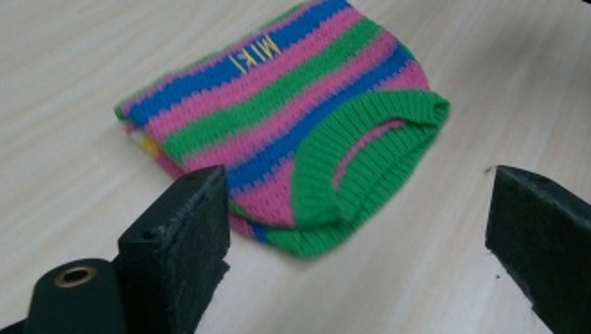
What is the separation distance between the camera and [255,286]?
0.181 meters

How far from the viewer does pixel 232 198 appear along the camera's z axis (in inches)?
7.27

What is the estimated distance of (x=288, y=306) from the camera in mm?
177

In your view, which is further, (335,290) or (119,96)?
(119,96)

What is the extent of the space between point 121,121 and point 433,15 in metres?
0.250

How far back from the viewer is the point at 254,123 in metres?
0.216

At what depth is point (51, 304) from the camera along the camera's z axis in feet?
0.203

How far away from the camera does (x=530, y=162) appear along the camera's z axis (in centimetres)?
23.2

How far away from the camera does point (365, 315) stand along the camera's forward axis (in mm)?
176

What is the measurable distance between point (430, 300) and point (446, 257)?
0.025m

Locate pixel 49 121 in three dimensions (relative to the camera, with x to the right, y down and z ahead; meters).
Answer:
(-0.137, -0.026, 0.227)

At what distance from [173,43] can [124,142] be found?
0.287 ft

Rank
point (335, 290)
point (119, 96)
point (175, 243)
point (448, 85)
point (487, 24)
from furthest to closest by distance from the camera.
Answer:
point (487, 24) → point (448, 85) → point (119, 96) → point (335, 290) → point (175, 243)

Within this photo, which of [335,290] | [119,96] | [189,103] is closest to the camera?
[335,290]

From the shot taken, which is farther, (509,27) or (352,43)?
(509,27)

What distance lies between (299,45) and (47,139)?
151 mm

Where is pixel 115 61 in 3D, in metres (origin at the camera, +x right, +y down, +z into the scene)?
(-0.115, -0.068, 0.259)

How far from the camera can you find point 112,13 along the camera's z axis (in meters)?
0.287

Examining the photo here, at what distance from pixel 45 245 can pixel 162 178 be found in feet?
0.192

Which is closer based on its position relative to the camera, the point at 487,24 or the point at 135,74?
the point at 135,74

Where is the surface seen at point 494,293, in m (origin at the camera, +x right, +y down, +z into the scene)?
(0.098, 0.062, 0.184)

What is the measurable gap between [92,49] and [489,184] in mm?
264

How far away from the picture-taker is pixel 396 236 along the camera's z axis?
0.199 metres
